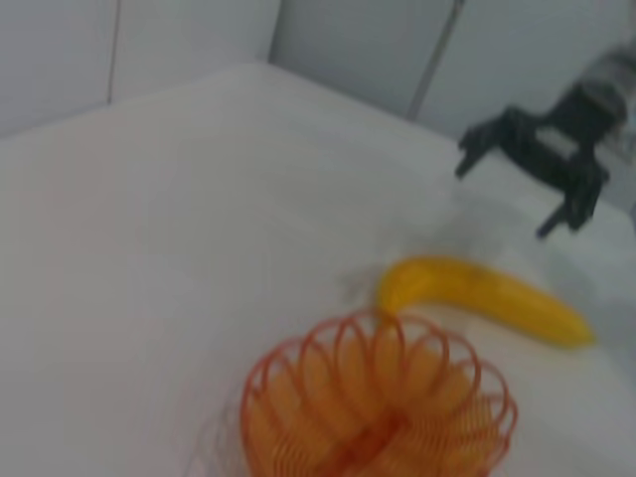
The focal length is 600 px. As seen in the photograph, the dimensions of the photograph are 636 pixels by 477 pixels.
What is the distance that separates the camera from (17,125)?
55.4 cm

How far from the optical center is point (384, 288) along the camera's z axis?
45.9 cm

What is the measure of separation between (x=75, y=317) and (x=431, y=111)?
0.641 metres

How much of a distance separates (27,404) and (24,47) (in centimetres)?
33.4

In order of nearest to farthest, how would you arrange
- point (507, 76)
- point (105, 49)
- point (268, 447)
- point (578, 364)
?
point (268, 447)
point (578, 364)
point (105, 49)
point (507, 76)

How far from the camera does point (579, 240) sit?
67.2 cm

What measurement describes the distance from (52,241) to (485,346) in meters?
0.332

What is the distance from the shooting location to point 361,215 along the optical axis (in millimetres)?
593

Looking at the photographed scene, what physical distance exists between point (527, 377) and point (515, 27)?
20.77 inches

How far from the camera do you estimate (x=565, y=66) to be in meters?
0.797

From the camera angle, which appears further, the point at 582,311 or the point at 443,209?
the point at 443,209

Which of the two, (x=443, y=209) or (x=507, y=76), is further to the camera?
(x=507, y=76)

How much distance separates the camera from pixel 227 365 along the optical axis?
1.257 ft

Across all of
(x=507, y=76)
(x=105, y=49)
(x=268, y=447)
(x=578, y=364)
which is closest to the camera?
(x=268, y=447)

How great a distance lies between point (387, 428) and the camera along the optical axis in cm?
35.4

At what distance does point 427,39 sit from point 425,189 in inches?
10.90

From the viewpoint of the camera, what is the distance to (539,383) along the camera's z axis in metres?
0.446

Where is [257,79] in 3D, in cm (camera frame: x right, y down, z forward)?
(-7.5, -22.6, 84.8)

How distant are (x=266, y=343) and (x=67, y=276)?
0.144 metres

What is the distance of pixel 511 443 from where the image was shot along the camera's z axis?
38.8 cm

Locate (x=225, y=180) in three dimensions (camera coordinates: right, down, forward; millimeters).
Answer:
(-83, -59, 584)

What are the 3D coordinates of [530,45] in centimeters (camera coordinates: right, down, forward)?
(28.7, -25.7, 80.1)

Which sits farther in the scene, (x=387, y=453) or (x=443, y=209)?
(x=443, y=209)
